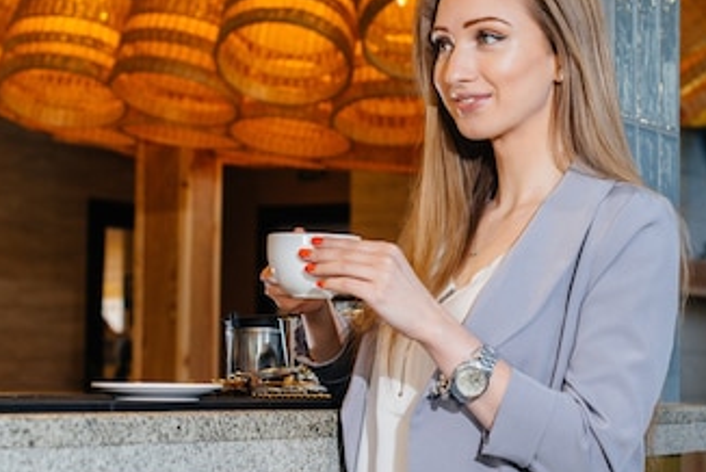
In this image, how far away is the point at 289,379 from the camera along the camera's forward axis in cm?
323

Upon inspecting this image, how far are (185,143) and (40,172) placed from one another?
5821 millimetres

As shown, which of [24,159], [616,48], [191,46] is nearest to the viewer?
[616,48]

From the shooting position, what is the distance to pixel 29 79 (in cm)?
564

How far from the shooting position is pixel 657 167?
3871 millimetres

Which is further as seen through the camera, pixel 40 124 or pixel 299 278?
pixel 40 124

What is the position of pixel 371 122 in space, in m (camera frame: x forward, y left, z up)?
(5.59, -0.06, 0.35)

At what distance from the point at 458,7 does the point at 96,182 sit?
1022 centimetres

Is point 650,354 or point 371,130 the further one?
point 371,130

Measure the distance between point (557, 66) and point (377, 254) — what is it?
0.44 metres

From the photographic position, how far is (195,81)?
17.6 feet

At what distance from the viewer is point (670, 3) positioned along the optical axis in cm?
395

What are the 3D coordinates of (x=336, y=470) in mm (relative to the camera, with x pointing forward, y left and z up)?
(2503, 22, -323)

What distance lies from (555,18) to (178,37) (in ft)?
10.5

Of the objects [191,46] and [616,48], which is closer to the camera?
[616,48]

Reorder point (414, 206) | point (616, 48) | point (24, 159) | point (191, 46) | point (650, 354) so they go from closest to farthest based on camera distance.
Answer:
point (650, 354) → point (414, 206) → point (616, 48) → point (191, 46) → point (24, 159)

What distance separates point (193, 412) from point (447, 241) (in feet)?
1.33

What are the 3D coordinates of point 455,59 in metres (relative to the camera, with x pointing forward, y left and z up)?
(2.30, -0.13, 0.22)

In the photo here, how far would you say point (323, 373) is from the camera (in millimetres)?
2557

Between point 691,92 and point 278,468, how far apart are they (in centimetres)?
488

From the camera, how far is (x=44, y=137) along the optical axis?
1179 centimetres

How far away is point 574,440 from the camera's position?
2016 mm

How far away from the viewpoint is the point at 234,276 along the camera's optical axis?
11434 millimetres
